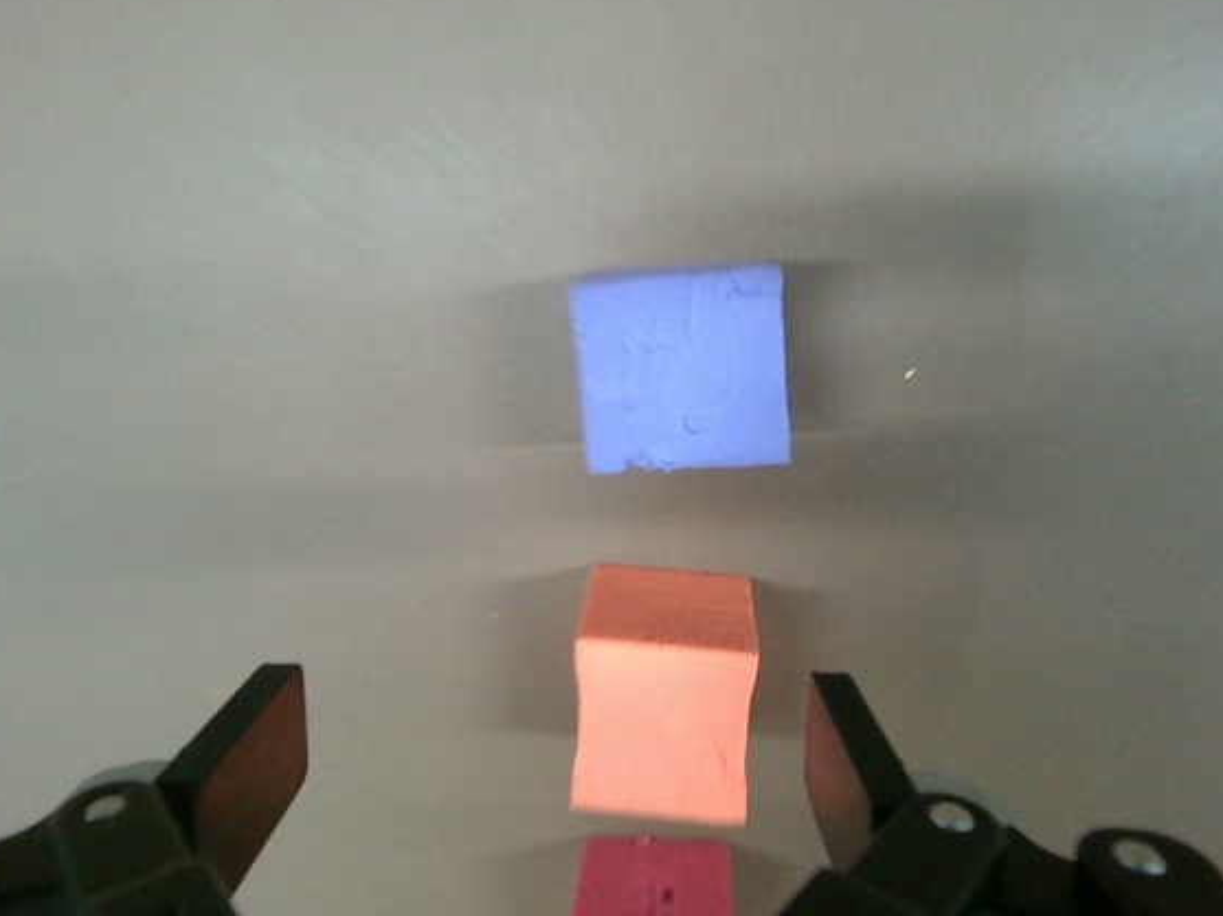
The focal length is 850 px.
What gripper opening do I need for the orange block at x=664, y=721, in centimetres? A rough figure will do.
6 centimetres

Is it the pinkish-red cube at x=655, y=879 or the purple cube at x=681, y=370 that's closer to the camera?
the purple cube

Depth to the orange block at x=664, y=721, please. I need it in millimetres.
274 millimetres

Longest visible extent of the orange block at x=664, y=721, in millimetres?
84 millimetres

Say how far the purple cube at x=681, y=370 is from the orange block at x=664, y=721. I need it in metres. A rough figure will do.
0.12 metres

